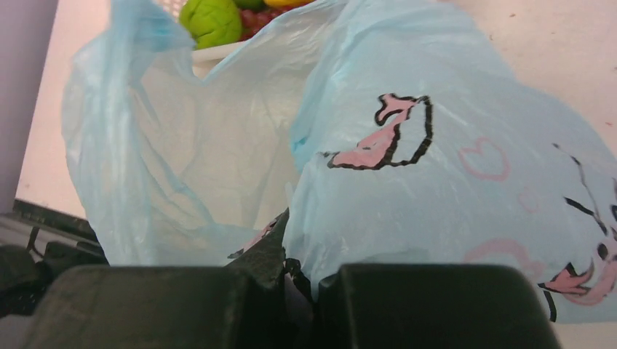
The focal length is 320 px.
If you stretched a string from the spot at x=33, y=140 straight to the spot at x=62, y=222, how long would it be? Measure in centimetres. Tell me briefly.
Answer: Taking depth into account, the spot at x=33, y=140 and the spot at x=62, y=222 are 18.6 centimetres apart.
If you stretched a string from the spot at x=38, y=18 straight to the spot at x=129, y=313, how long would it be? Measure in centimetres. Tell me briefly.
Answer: Taking depth into account, the spot at x=38, y=18 and the spot at x=129, y=313 are 85.9 centimetres apart.
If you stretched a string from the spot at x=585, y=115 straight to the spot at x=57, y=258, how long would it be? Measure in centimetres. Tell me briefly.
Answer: Taking depth into account, the spot at x=585, y=115 and the spot at x=57, y=258 are 70.8 centimetres apart.
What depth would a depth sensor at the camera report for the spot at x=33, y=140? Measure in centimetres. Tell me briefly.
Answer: From where the picture was taken, the spot at x=33, y=140 is about 60.4 centimetres away.
